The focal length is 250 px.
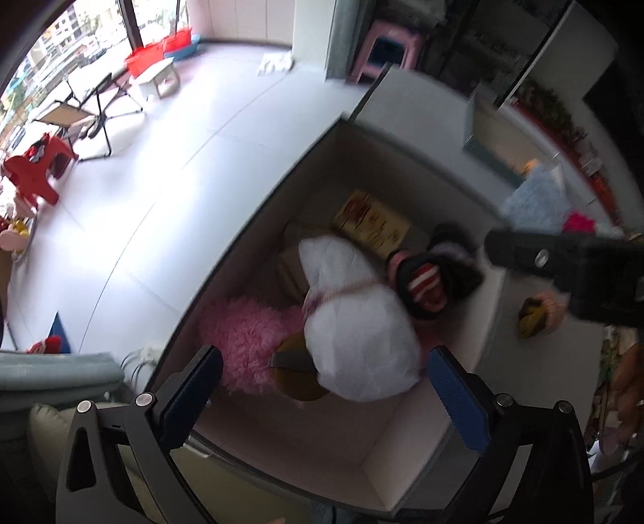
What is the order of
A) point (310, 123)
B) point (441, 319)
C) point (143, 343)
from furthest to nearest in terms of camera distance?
point (310, 123) → point (143, 343) → point (441, 319)

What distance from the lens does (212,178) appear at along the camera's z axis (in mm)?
886

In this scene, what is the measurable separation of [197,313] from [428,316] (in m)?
0.172

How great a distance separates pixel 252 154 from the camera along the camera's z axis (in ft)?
3.067

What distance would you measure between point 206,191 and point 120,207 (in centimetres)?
45.2

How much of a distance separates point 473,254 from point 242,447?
29.7 centimetres

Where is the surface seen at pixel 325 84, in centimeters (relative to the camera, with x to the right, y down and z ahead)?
(0.8, -110.0, 112.7)

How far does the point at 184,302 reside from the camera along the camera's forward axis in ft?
2.466

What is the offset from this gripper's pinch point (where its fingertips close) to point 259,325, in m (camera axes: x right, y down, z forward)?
(-0.043, -0.002, 0.029)

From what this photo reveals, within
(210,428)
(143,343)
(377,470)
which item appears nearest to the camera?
(210,428)

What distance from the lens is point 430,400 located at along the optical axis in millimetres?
184

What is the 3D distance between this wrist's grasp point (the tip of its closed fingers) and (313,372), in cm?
4.1

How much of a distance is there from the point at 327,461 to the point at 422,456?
0.097 m

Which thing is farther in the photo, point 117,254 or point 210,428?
point 117,254

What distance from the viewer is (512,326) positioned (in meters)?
0.270

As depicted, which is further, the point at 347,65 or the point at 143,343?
the point at 347,65

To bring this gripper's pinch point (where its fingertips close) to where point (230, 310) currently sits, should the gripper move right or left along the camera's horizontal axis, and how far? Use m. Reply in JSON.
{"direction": "left", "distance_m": 0.067}

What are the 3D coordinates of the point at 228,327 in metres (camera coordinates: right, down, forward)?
(-0.065, 0.035, 0.156)

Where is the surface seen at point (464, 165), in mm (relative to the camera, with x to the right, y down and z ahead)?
(231, -182, 334)

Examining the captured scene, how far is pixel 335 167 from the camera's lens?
266mm

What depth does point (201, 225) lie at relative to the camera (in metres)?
0.829

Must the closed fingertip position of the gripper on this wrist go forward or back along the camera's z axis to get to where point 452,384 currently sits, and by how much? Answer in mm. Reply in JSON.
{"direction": "back", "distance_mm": 51}

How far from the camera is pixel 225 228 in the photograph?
0.836m

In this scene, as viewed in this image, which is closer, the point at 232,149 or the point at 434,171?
the point at 434,171

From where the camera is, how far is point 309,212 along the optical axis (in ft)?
0.883

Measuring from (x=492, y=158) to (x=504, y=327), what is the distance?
0.921 feet

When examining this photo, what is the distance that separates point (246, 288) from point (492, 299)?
0.225m
